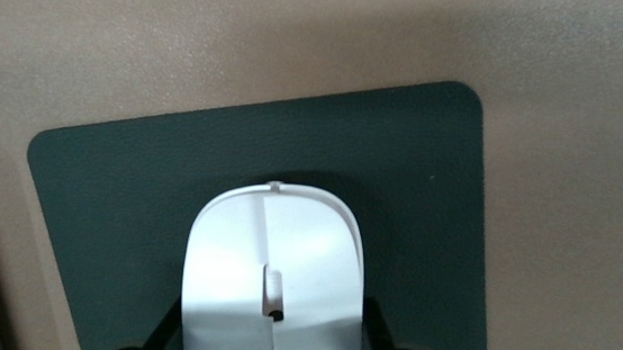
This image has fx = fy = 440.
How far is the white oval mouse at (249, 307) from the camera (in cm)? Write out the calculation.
Actual size ≈ 5.4 cm
Edges: (182, 307), (361, 307)
Size in the image = 361 − 182 = 179 px
Distance = focal length × actual size ÷ size in the image = 440 × 5.4 ÷ 179 = 13.3 cm
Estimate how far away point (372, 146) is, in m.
0.154
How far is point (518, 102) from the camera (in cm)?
15.0
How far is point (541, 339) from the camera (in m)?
0.172
